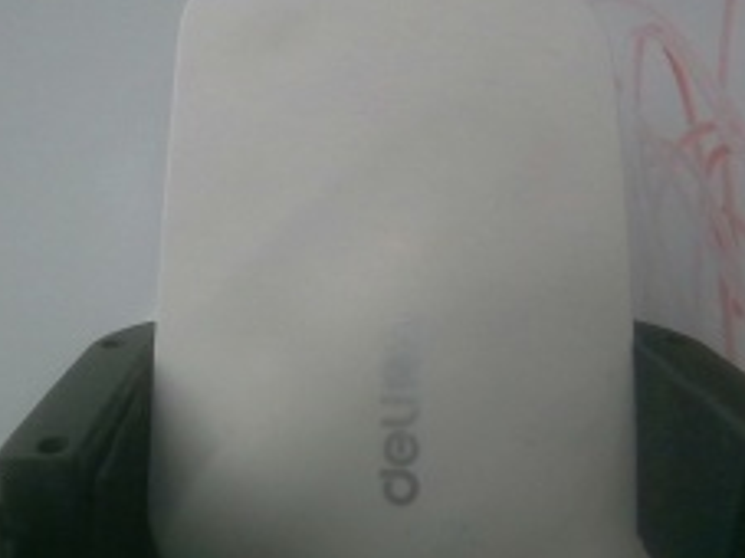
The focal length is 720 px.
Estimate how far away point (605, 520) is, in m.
0.088
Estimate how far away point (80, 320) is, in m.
0.121
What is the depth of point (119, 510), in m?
0.077
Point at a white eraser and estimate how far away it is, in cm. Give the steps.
Position in the image: (392, 484)
Edges: (159, 336), (628, 336)
Size in pixels = 628 - 159 = 469 px
Physical size ≈ 5.9 cm
Distance from the camera = focal length × physical size / size in pixels = 720 × 5.9 / 469 = 9.1 cm
